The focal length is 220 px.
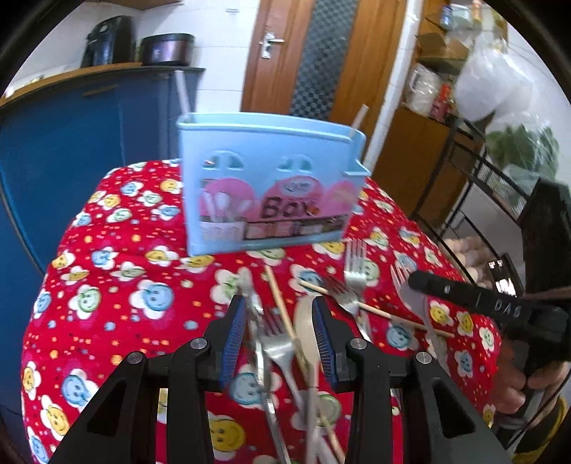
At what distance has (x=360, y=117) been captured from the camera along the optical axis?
219mm

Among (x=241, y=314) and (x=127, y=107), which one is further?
(x=127, y=107)

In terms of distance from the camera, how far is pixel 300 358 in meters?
0.151

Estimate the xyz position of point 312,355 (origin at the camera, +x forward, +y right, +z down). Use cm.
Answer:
(15.1, 2.3, 8.4)

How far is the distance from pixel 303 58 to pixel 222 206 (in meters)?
1.294

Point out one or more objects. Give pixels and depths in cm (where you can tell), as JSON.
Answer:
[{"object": "blue cabinet", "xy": [71, 143]}, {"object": "red smiley tablecloth", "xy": [125, 286], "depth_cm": 16.3}, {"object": "wooden door", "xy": [321, 61], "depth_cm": 94.2}, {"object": "chopstick", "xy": [375, 309], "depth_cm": 19.7}, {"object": "stick", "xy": [184, 93], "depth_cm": 14.9}, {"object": "cooker", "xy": [168, 48]}]

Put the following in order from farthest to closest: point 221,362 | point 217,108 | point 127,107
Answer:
point 217,108 → point 127,107 → point 221,362

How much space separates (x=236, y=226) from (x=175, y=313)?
0.320 ft

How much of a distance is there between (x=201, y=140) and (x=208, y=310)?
0.136 meters

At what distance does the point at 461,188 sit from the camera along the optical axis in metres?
0.576

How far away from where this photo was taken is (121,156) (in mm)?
571

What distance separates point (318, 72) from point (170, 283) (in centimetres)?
136.5

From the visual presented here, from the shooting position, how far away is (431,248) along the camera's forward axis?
30.0cm

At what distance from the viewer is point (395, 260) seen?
0.854ft

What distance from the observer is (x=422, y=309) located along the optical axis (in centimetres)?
16.2

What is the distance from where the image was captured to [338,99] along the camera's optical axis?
1.103 metres

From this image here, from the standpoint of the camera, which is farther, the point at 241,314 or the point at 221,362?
the point at 241,314

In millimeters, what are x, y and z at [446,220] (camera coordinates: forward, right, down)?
(654, 620, -91)
